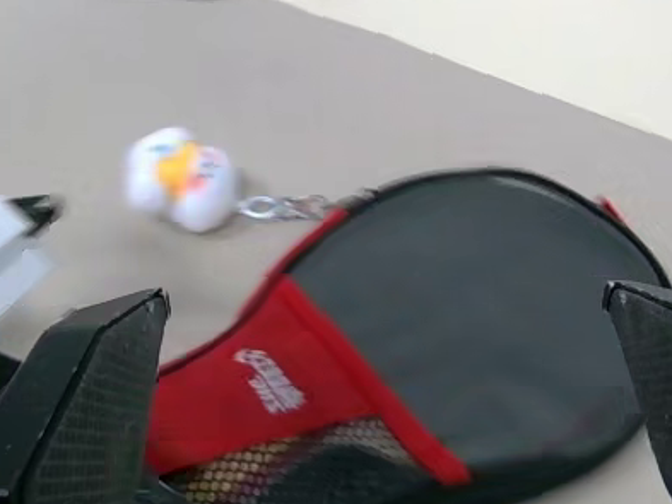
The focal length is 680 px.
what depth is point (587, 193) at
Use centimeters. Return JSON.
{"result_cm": 37.8}
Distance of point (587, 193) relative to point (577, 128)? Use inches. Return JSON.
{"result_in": 2.6}
